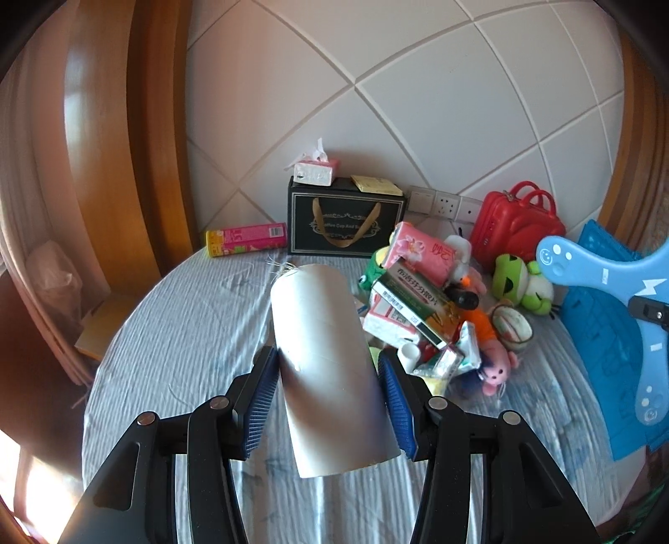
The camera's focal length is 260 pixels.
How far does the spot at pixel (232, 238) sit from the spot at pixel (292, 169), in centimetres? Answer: 24.7 cm
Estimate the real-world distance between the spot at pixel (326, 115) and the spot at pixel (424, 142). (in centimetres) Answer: 26.9 cm
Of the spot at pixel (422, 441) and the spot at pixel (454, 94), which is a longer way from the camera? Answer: the spot at pixel (454, 94)
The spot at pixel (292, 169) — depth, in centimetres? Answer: 64.6 cm
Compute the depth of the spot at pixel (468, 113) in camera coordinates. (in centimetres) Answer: 51.1 cm
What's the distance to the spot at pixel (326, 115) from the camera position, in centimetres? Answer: 55.1 cm
